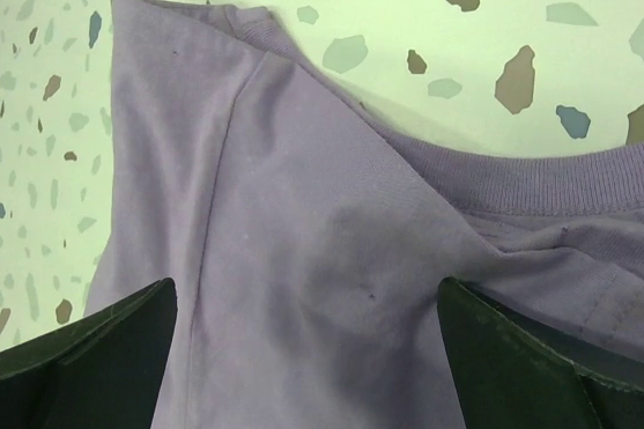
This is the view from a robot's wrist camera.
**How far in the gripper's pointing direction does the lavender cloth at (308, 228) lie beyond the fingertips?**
Roughly 31 millimetres ahead of the tips.

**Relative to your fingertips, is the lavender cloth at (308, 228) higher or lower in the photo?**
The lavender cloth at (308, 228) is higher in the photo.

